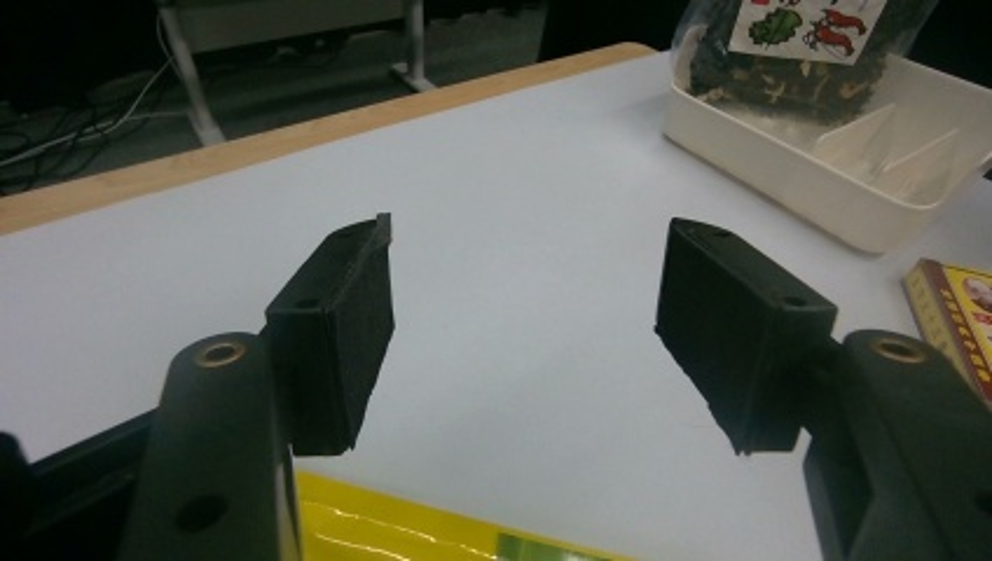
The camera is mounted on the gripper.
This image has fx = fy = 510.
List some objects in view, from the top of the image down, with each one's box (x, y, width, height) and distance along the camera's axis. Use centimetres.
- clear bag of dried food: [674, 0, 262, 124]; 40.7 cm
- white plastic tray: [664, 56, 328, 196]; 39.3 cm
- yellow and red box: [903, 259, 89, 150]; 31.4 cm
- yellow plastic packet: [297, 472, 332, 89]; 20.8 cm

